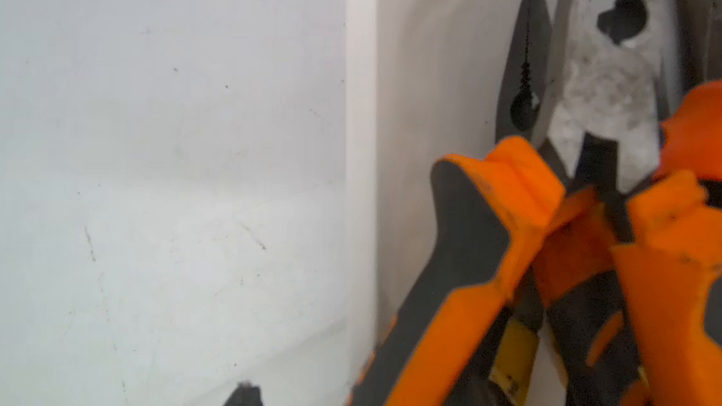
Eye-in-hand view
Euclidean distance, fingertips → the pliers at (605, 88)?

About 7.8 cm from the pliers at (605, 88).

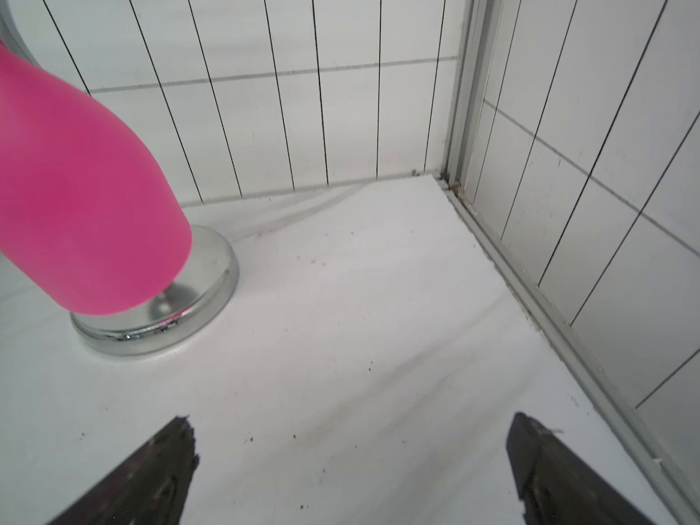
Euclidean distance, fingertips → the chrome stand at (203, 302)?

About 24.4 cm from the chrome stand at (203, 302).

